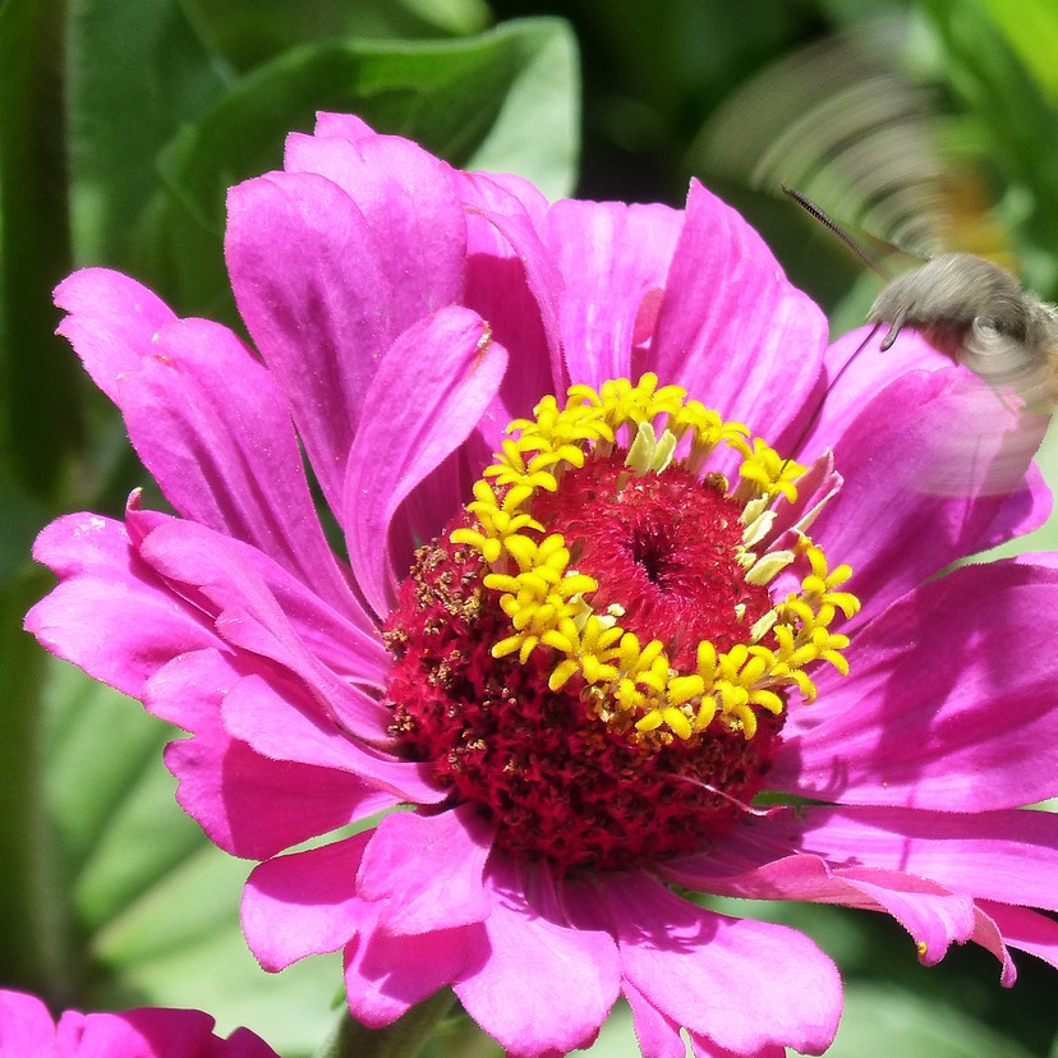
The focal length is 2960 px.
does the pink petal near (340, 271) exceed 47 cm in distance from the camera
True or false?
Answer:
false
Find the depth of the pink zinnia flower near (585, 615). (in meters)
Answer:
0.228 m
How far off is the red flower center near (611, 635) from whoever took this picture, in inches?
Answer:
8.9 in
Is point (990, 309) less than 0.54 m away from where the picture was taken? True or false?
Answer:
true
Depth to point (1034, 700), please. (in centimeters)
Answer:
22.3 cm
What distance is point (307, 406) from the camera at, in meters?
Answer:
0.226 m
